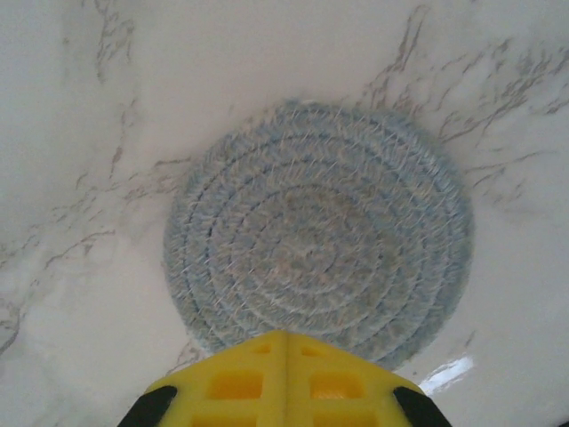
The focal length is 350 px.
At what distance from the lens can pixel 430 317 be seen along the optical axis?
127 mm

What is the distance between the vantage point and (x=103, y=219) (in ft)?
0.42

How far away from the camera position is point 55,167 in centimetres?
12.5

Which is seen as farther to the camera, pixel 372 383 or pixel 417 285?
pixel 417 285

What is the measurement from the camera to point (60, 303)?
0.13 m

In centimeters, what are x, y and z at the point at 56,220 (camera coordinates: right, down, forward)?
(-8.4, 0.1, 12.8)

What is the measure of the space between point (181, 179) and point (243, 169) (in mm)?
22

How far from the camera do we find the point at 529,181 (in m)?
0.12

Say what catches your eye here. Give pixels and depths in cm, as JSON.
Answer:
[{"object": "blue-grey woven coaster", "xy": [320, 231], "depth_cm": 12.4}]

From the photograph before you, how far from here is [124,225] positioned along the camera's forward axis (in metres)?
0.13

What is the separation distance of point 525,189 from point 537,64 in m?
0.04

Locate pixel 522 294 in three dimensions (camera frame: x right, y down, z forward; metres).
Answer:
(0.088, 0.029, 0.128)

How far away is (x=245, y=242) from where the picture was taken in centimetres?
12.6

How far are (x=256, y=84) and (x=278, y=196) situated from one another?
38 millimetres

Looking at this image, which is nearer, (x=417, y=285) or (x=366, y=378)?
(x=366, y=378)

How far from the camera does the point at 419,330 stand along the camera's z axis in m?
0.13

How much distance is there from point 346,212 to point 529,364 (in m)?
0.09
